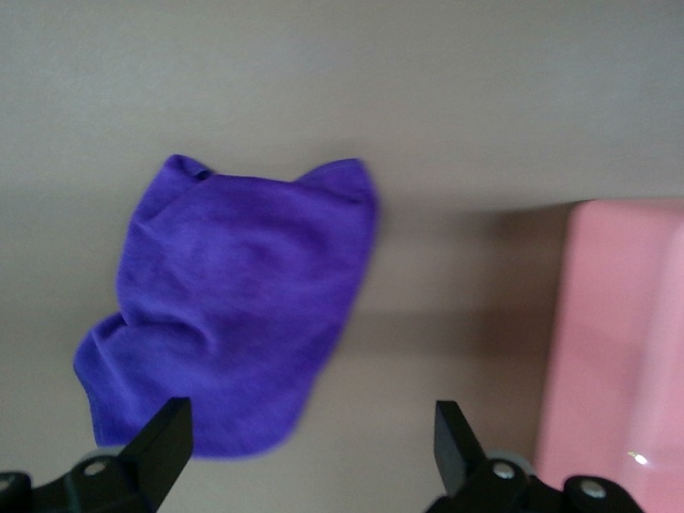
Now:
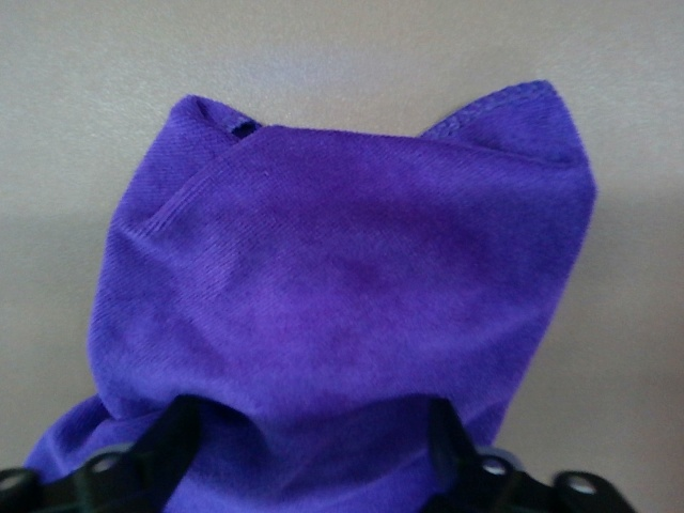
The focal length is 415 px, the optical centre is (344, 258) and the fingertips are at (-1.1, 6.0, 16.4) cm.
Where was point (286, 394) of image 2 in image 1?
[220, 311]
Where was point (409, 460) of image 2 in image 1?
[287, 350]
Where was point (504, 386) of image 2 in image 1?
[337, 312]
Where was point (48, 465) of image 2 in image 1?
[92, 348]
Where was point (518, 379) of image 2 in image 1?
[345, 309]
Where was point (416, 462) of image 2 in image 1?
[291, 351]
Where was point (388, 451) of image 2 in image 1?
[276, 345]
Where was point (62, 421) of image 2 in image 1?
[99, 324]
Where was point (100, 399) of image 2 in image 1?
[120, 313]
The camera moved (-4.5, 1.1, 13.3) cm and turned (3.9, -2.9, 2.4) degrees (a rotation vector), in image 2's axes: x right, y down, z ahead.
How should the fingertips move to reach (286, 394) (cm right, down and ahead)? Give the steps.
Match in image 1: (220, 311)
Lens distortion: small
Corrected for the turn = (220, 311) rotated by (-3.9, 2.9, -2.4) degrees = (244, 344)
Parallax in y = 344 - 394 = -50 px
Pixels from centre = 344 - 258 = 86 px
Depth = (focal length × move down - pixels from centre × move ahead) / parallax = (415 × 1.1 - 86 × 13.3) / (-50) = (456.5 - 1143.8) / (-50) = -687.3 / (-50) = 13.7 cm
Right of the camera = (x - centre x) × depth / focal length = (286 - 344) × 13.7 / 415 = -1.9 cm
Down from the camera = (y - centre y) × depth / focal length = (394 - 258) × 13.7 / 415 = 4.5 cm
Offset = (right, down, depth) - fingertips = (-1.9, 4.5, 13.7) - (-1.1, 6.0, 16.4) = (-0.8, -1.5, -2.7) cm
Between the fingers? maybe
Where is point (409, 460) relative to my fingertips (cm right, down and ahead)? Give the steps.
Match in image 1: (287, 350)
Lens distortion: small
Corrected for the turn = (287, 350) rotated by (-3.9, 2.9, -2.4) degrees = (312, 381)
Parallax in x = 312 - 409 = -97 px
Pixels from centre = 312 - 344 = -32 px
Depth = (focal length × move right - pixels from centre × move ahead) / parallax = (415 × (-4.5) - (-32) × 13.3) / (-97) = (-1867.5 - (-425.6)) / (-97) = -1441.9 / (-97) = 14.9 cm
Right of the camera = (x - centre x) × depth / focal length = (409 - 344) × 14.9 / 415 = 2.3 cm
Down from the camera = (y - centre y) × depth / focal length = (460 - 258) × 14.9 / 415 = 7.3 cm
Offset = (right, down, depth) - fingertips = (2.3, 7.3, 14.9) - (-1.1, 6.0, 16.4) = (3.4, 1.3, -1.5) cm
Between the fingers? maybe
